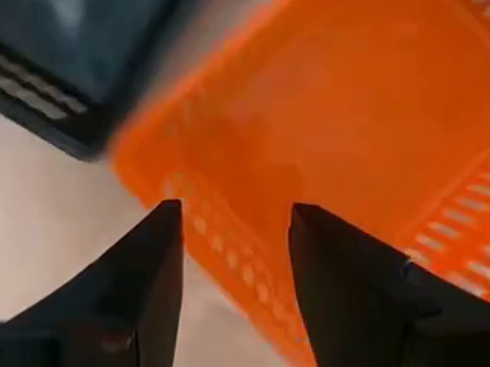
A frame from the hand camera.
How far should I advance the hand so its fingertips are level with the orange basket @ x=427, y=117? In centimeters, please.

8.5 centimeters

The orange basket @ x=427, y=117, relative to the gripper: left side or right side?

right

